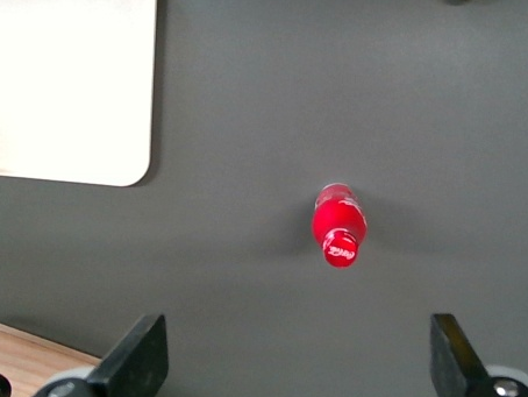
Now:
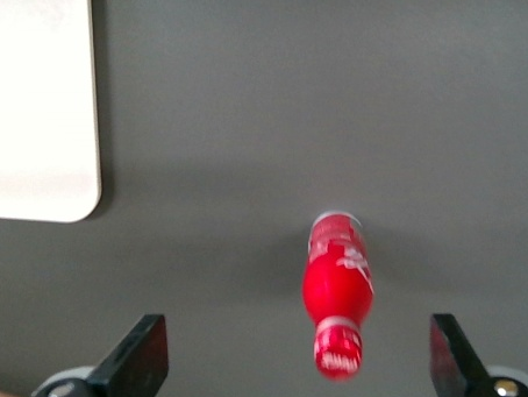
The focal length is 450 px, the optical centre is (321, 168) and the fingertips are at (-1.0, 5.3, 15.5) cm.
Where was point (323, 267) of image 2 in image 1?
[328, 206]
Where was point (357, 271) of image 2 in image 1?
[354, 208]
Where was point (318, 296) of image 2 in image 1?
[324, 220]
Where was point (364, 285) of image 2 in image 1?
[360, 217]
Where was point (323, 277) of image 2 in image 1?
[328, 211]
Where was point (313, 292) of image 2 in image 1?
[320, 222]
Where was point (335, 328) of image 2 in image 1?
[338, 232]
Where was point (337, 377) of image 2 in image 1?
[340, 261]
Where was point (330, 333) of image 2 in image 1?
[334, 235]
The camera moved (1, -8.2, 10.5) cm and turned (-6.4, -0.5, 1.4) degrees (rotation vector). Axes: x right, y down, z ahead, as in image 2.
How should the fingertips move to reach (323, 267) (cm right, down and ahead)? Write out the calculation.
Match in image 1: (328, 206)
Lens distortion: small
Without the rotation = (328, 206) rotated by (6.4, 0.5, -1.4) degrees = (332, 155)
Parallax in y = 155 − 267 = -112 px
Pixels from centre = 155 − 168 = -13 px
Depth = (focal length × move down − pixels from centre × move ahead) / parallax = (450 × (-8.2) − (-13) × 10.5) / (-112) = (-3690 − (-136.5)) / (-112) = -3553.5 / (-112) = 31.7 cm
Right of the camera = (x − centre x) × depth / focal length = (323 − 321) × 31.7 / 450 = 0.1 cm
Down from the camera = (y − centre y) × depth / focal length = (267 − 168) × 31.7 / 450 = 7.0 cm
From the fingertips = (right, down, depth) − fingertips = (0.1, 7.0, 31.7) − (-1.0, 5.3, 15.5) = (1.1, 1.7, 16.2) cm
Would the fingertips close on that exact spot? no
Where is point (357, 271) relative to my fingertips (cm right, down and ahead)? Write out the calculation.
Match in image 1: (354, 208)
Lens distortion: small
Without the rotation = (354, 208) rotated by (6.4, 0.5, -1.4) degrees = (358, 157)
Parallax in y = 157 − 271 = -114 px
Pixels from centre = 157 − 168 = -11 px
Depth = (focal length × move down − pixels from centre × move ahead) / parallax = (450 × (-8.2) − (-11) × 10.5) / (-114) = (-3690 − (-115.5)) / (-114) = -3574.5 / (-114) = 31.4 cm
Right of the camera = (x − centre x) × depth / focal length = (357 − 321) × 31.4 / 450 = 2.5 cm
Down from the camera = (y − centre y) × depth / focal length = (271 − 168) × 31.4 / 450 = 7.2 cm
From the fingertips = (right, down, depth) − fingertips = (2.5, 7.2, 31.4) − (-1.0, 5.3, 15.5) = (3.5, 1.9, 15.9) cm
Would the fingertips close on that exact spot? no
